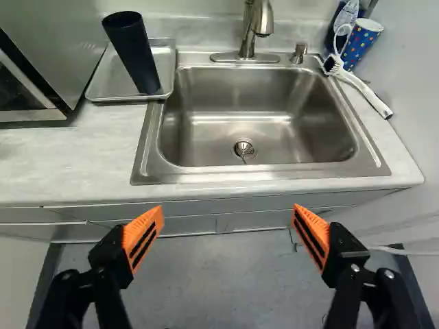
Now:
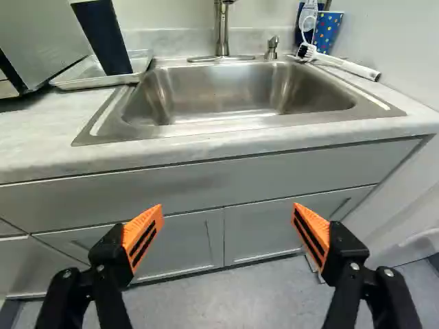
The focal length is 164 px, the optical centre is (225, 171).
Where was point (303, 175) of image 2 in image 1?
[296, 202]
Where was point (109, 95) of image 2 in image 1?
[143, 117]
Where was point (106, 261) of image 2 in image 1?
on the gripper
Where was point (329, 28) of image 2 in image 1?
[362, 44]
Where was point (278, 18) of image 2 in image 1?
[313, 12]
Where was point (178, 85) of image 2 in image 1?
[200, 85]
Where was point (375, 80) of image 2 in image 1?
[386, 118]
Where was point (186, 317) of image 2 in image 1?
[192, 264]
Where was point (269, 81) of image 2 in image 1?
[290, 86]
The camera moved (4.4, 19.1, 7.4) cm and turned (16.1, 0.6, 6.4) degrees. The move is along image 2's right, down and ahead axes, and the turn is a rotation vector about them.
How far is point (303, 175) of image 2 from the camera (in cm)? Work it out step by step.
Same point in image 1: (296, 202)
Lens distortion: small
Corrected for the turn = (296, 202) rotated by (-16.1, -0.6, -6.4) degrees = (306, 244)
Disparity in y = 244 - 175 = 69 px
Pixels from centre = 244 - 171 = 73 px
Depth = (focal length * move down - pixels from centre * move ahead) / disparity = (164 * 19.1 - 73 * 7.4) / 69 = (3132.4 - 540.2) / 69 = 2592.2 / 69 = 37.6 cm
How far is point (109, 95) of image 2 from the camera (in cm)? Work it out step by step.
Same point in image 1: (143, 117)
Lens distortion: small
Corrected for the turn = (143, 117) rotated by (-16.1, -0.6, -6.4) degrees = (142, 174)
Disparity in y = 174 - 95 = 79 px
Pixels from centre = 174 - 171 = 3 px
Depth = (focal length * move down - pixels from centre * move ahead) / disparity = (164 * 19.1 - 3 * 7.4) / 79 = (3132.4 - 22.2) / 79 = 3110.2 / 79 = 39.4 cm
